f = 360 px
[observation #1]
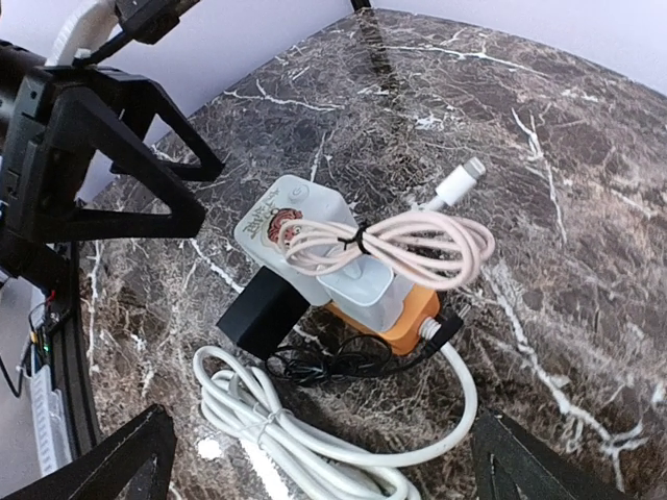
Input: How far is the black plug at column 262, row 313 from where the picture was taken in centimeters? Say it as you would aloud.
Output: Twenty centimetres
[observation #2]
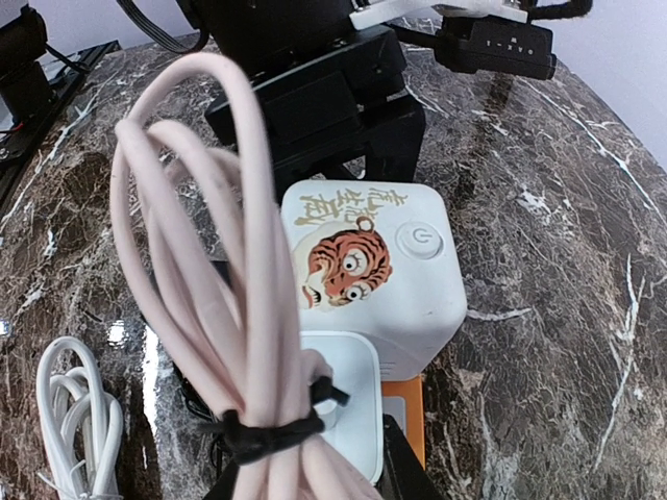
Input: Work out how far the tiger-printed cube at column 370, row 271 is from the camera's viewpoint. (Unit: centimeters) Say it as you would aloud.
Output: Ten centimetres
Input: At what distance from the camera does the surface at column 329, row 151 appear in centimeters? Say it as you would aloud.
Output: Eleven centimetres
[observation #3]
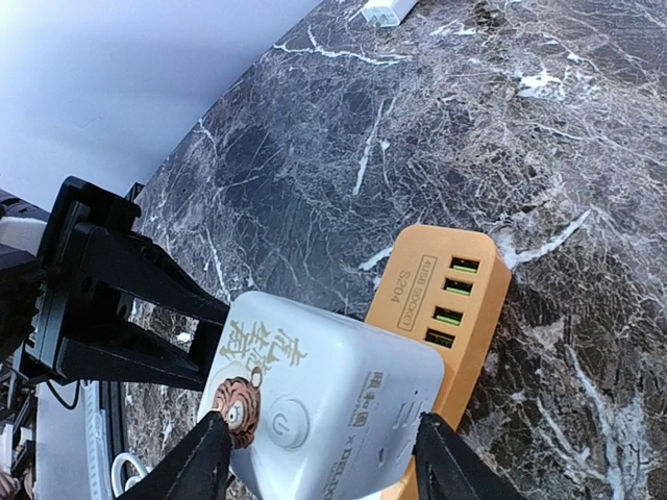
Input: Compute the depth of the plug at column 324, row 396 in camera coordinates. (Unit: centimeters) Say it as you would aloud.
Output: Eight centimetres
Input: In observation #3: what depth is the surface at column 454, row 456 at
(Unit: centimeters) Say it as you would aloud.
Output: Seven centimetres
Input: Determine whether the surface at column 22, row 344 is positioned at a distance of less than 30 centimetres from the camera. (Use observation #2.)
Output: Yes
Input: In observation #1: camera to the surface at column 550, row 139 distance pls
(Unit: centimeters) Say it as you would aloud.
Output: Twenty-eight centimetres
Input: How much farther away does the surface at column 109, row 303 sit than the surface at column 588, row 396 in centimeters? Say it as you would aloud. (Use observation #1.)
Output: Twenty-one centimetres
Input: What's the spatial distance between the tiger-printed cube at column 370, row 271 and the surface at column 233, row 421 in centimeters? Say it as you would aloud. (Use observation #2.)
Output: Five centimetres
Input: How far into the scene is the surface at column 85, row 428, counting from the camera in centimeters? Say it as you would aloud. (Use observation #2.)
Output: Thirteen centimetres
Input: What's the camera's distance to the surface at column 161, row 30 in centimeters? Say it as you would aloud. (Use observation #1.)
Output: Fourteen centimetres
